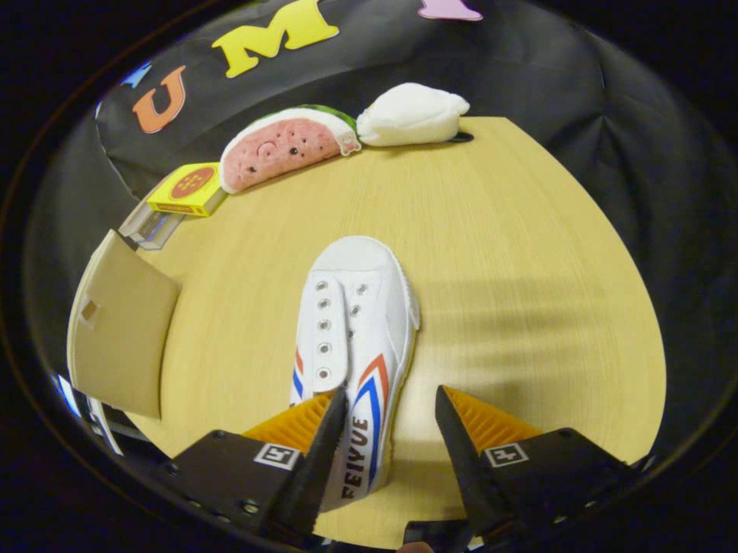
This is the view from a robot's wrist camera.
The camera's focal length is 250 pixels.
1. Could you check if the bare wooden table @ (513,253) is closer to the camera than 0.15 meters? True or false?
false
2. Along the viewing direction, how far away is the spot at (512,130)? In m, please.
About 0.358 meters.
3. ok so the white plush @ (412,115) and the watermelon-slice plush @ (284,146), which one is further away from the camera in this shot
the watermelon-slice plush
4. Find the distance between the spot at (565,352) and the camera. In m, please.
Approximately 0.127 meters.
